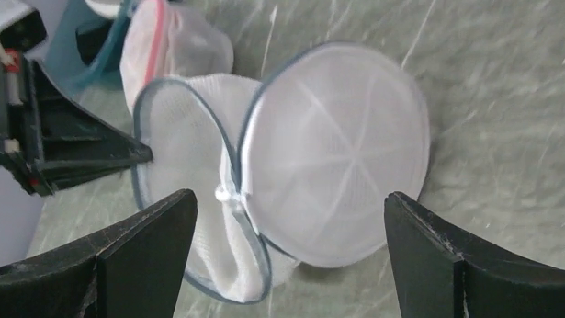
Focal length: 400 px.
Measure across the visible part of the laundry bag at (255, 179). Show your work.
Actual size ≈ 23.9 cm
Edges: (139, 204), (429, 143)
Size in the image = √((429 − 139)² + (204 − 143)²) = 296 px
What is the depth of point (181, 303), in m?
0.446
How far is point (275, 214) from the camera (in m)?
0.252
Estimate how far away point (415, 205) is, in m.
0.120
